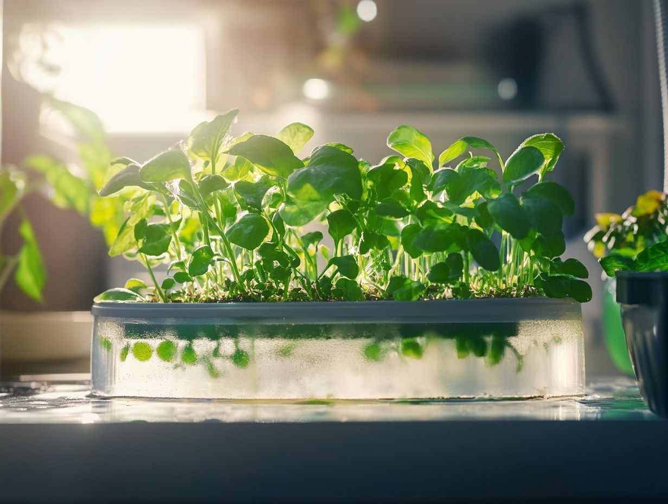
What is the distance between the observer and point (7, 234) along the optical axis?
2535 mm

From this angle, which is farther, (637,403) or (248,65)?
(248,65)

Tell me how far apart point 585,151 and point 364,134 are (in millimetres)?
1118

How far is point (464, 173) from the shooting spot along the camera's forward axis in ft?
1.79

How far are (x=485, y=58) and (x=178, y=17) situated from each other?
5.11 feet

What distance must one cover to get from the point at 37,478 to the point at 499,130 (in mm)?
2818

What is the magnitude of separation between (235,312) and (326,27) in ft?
8.68

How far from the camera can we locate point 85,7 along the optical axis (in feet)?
9.90

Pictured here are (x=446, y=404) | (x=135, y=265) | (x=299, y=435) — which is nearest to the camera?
(x=299, y=435)

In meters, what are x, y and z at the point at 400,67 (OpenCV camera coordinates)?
(0.33, -0.91, 2.97)

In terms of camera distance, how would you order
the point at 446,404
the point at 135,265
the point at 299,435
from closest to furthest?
1. the point at 299,435
2. the point at 446,404
3. the point at 135,265

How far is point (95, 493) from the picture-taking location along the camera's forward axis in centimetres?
40

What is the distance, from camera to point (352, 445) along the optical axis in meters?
0.41

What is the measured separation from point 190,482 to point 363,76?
8.97ft

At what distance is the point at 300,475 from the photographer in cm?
40

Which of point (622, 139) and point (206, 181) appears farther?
point (622, 139)

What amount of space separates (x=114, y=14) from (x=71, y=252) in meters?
1.22

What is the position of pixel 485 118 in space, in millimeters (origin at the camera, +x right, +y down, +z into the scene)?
(721, -636, 2873)

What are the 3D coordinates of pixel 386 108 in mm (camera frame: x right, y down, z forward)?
(250, -684, 2877)

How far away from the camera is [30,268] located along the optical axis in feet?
4.86

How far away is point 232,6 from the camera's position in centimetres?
291

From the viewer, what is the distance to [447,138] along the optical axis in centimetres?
299

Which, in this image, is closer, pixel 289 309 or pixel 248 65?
pixel 289 309
